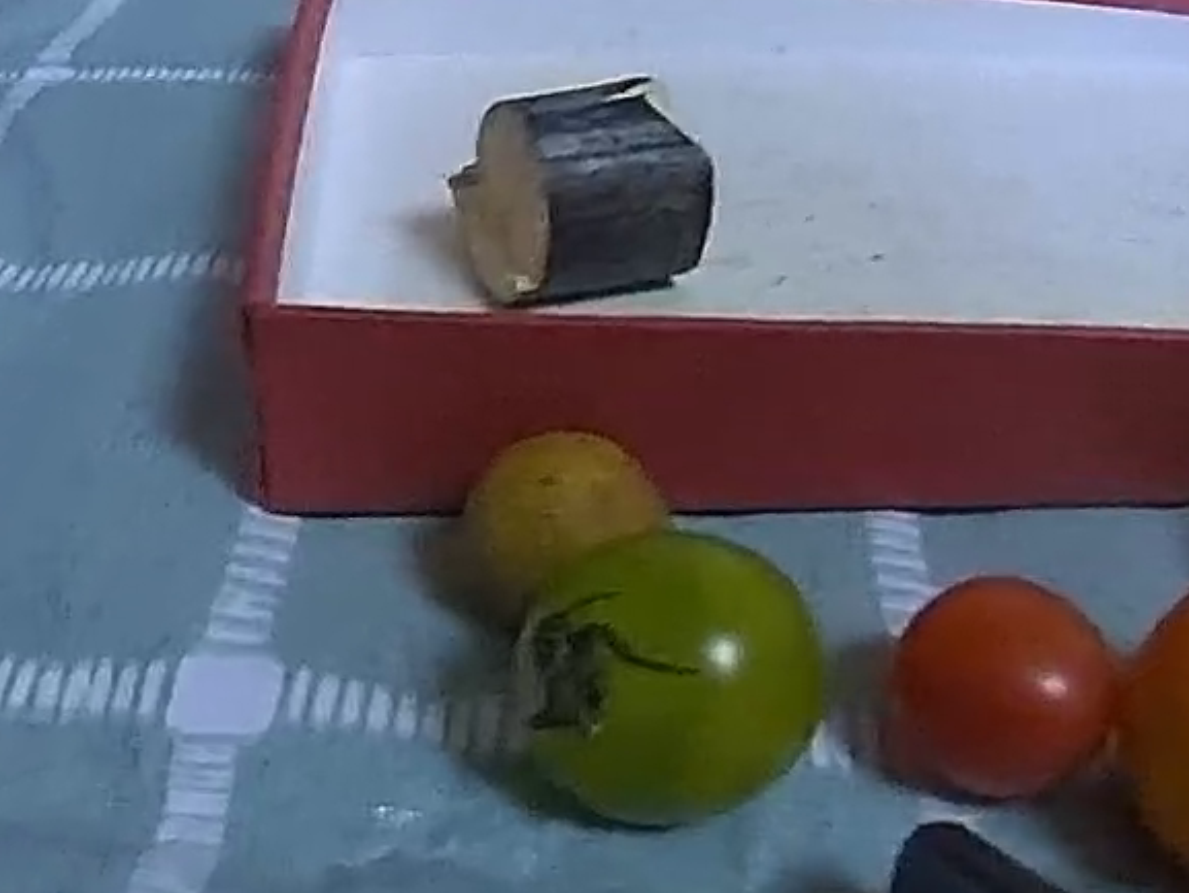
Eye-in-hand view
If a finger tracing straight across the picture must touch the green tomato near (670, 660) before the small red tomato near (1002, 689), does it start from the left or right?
left

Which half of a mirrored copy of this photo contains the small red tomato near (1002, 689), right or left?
left

